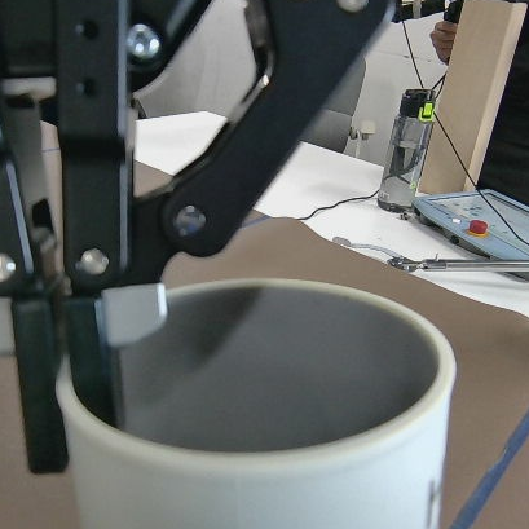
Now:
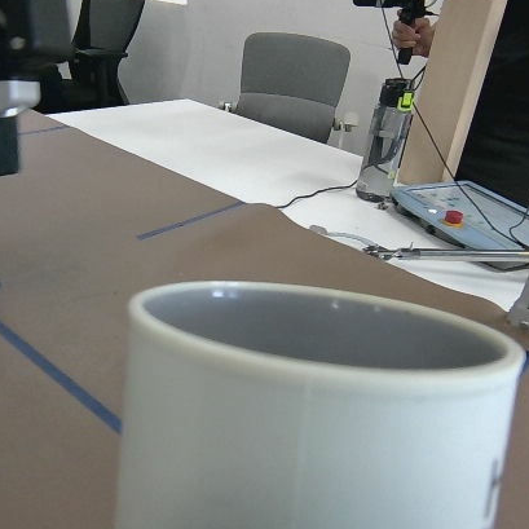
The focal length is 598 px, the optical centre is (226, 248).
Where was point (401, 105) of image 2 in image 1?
[422, 115]
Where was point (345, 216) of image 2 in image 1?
[368, 227]
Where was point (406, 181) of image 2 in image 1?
[428, 191]
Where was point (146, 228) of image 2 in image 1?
hidden
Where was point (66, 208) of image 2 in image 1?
hidden
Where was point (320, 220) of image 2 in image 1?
[343, 232]
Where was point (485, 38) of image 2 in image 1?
[505, 46]
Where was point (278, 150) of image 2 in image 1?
[297, 161]
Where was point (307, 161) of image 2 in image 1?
[326, 171]
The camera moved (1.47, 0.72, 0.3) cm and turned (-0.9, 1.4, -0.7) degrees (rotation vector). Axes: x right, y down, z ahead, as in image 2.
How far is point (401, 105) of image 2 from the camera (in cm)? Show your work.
In image 1: (422, 115)
Lens distortion: small
Corrected for the turn = (422, 115) rotated by (0.9, -1.4, 0.7) degrees = (408, 108)
Shift in x = 408 - 401 = 7 px, too small to triangulate
Depth ≈ 109.6 cm
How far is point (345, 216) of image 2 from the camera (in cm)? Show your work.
In image 1: (368, 227)
Lens distortion: small
Corrected for the turn = (368, 227) rotated by (0.9, -1.4, 0.7) degrees = (353, 219)
Shift in x = 353 - 345 = 8 px, too small to triangulate
Depth ≈ 109.6 cm
